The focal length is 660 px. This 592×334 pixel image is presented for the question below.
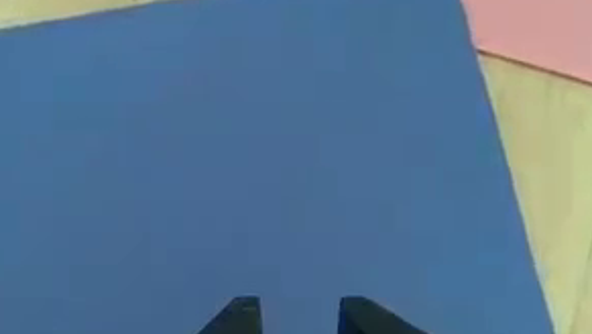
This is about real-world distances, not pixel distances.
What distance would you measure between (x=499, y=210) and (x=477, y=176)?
14 mm

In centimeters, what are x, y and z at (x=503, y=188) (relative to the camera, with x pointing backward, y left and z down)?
(-23.4, -7.0, 0.8)

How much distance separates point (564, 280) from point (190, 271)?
127mm

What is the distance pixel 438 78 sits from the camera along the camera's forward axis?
238 mm

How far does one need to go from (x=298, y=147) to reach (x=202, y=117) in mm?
33

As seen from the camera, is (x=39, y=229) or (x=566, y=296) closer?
(x=39, y=229)

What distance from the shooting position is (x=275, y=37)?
23.0 cm

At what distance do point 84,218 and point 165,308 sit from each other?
0.039 m

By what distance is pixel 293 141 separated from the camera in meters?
0.224

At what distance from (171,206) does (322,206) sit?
50 mm

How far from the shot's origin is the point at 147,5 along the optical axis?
0.735 ft

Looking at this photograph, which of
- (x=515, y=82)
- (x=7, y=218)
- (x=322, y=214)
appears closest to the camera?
(x=7, y=218)

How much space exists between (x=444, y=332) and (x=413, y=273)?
22mm

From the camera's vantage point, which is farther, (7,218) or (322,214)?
(322,214)

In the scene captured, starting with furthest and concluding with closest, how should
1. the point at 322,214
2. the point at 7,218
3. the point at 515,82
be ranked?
the point at 515,82 > the point at 322,214 > the point at 7,218

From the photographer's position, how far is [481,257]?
0.745ft

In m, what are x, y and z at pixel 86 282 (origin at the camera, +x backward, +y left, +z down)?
(-0.199, 0.066, 0.036)

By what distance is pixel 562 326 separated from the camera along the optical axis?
9.00 inches

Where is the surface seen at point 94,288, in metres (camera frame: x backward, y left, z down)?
(-0.200, 0.063, 0.038)

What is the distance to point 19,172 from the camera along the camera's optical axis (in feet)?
0.666

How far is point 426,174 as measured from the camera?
9.05 inches

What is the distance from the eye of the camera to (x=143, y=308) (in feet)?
0.660
